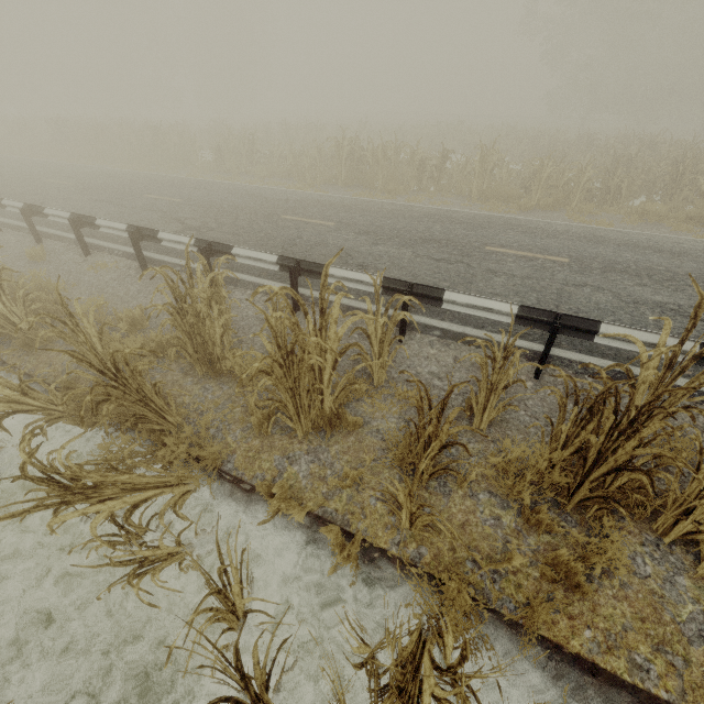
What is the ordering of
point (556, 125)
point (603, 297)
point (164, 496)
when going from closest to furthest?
point (164, 496) < point (603, 297) < point (556, 125)

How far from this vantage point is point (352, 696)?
2.91m

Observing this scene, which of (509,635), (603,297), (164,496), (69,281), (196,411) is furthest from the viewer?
(69,281)

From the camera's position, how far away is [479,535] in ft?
10.7

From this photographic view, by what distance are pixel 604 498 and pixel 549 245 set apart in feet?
23.6

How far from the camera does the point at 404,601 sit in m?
3.15

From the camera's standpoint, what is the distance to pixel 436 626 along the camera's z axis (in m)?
2.76

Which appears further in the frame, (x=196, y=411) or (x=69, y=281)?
(x=69, y=281)

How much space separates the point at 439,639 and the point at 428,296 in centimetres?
403

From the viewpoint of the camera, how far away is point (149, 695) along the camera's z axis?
2.93 metres

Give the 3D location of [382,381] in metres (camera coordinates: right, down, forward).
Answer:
(0.41, 0.40, 4.82)

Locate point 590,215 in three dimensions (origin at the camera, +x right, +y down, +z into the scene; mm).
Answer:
(7923, -4556, 11711)

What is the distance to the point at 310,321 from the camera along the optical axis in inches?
127

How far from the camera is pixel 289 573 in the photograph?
348cm

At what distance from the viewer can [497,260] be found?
7762 millimetres

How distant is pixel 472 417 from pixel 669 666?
2.48 m

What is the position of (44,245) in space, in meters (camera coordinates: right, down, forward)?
(-7.96, -2.75, 9.12)

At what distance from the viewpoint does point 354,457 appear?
391 centimetres

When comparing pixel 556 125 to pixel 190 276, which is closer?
pixel 190 276

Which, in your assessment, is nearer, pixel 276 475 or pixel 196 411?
pixel 276 475
